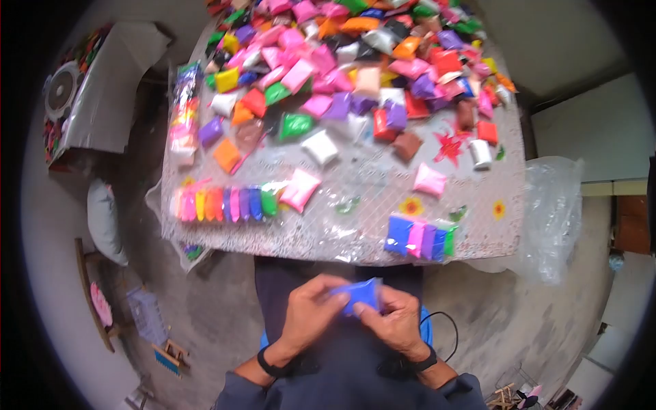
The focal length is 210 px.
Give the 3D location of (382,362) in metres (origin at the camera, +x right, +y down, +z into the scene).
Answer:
(0.070, 0.273, 0.287)

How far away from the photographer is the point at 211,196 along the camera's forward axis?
13.47 inches

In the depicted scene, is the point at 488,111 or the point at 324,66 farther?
the point at 488,111

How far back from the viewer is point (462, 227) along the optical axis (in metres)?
0.40

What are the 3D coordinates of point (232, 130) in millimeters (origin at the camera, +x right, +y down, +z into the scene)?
(-231, -158, 380)

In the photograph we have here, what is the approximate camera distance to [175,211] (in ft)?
1.10

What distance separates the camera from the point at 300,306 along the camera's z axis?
0.26 meters

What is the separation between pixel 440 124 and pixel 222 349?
1581 millimetres

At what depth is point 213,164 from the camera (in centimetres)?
37.8

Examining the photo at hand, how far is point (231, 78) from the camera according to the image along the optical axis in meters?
0.35

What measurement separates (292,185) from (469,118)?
40.2 centimetres

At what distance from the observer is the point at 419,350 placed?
0.25 m

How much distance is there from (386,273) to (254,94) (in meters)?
0.50

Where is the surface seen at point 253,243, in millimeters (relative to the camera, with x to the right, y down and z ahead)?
(-177, 76, 388)

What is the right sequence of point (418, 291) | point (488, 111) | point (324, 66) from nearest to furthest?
point (324, 66)
point (488, 111)
point (418, 291)

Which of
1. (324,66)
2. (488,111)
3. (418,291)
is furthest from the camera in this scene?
(418,291)

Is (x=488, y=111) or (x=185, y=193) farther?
(x=488, y=111)

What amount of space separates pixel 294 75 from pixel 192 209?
0.32 meters

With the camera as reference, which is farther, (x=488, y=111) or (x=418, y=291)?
(x=418, y=291)

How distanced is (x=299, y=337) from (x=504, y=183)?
0.53 meters

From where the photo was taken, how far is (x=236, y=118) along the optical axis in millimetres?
350

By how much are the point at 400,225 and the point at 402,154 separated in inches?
5.10

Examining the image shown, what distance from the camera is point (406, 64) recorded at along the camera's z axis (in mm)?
314
